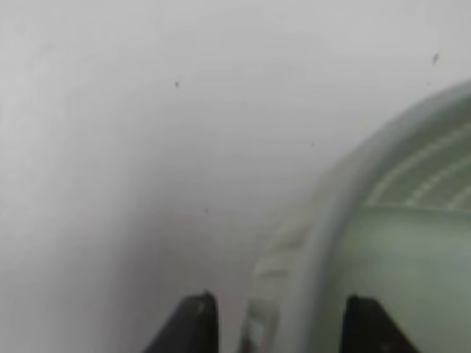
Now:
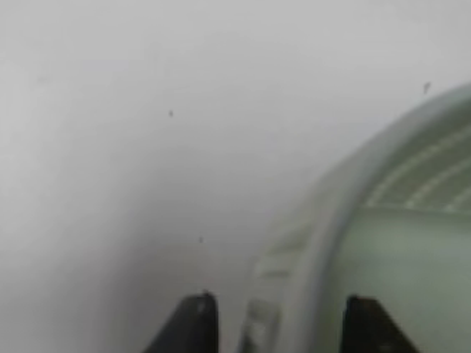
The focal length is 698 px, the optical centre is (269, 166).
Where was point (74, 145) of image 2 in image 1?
[82, 120]
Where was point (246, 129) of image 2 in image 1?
[257, 109]
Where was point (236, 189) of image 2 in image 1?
[245, 170]
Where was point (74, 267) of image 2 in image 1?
[79, 245]
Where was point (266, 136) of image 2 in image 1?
[277, 117]
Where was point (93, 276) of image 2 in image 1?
[98, 254]
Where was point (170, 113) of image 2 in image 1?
[180, 91]
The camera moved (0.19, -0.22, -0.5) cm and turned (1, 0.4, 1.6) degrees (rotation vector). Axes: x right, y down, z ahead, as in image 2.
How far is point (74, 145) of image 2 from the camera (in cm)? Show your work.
Same point in image 1: (82, 120)
Lens distortion: small
Without the rotation = (82, 120) rotated by (-1, -0.4, -1.6) degrees = (76, 137)
Shift in y = 137 − 145 = -8 px, too small to triangulate
Depth by eye ≈ 22.8 cm
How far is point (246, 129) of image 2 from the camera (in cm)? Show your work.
Same point in image 1: (257, 109)
Lens distortion: small
Without the rotation = (257, 109) rotated by (-1, -0.4, -1.6) degrees = (251, 122)
Shift in y = 122 − 129 = -7 px, too small to triangulate
Depth by eye ≈ 23.8 cm
